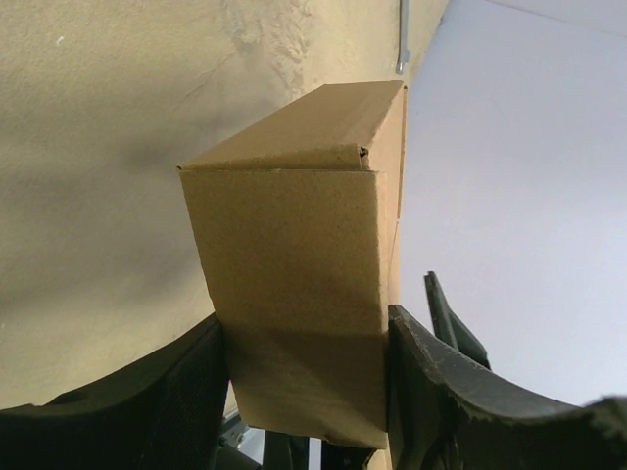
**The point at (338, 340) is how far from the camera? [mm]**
Roughly 114 mm.

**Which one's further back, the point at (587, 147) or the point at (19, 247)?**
The point at (587, 147).

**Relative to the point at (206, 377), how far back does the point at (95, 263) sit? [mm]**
Roughly 117 mm.

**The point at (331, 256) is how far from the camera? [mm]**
Roughly 104 mm.

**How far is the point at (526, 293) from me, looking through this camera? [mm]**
Roughly 672 mm.

